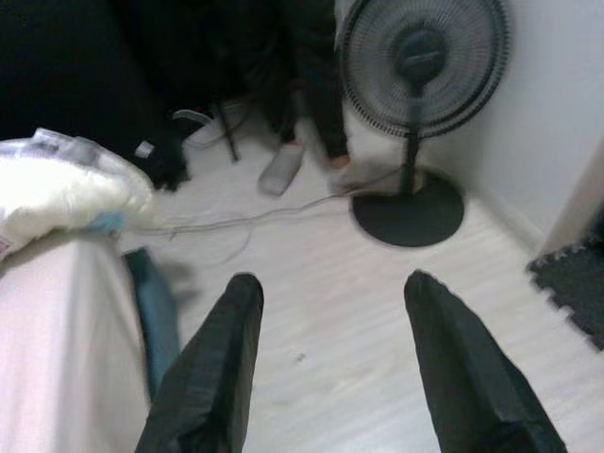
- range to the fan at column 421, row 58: 780 mm
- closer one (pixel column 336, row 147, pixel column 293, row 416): pixel column 293, row 416
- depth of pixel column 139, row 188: 644 mm
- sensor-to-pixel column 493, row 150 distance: 988 mm
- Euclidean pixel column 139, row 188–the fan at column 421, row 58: 599 mm
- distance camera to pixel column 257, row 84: 1096 mm
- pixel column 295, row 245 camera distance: 1091 mm
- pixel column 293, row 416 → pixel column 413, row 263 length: 474 mm
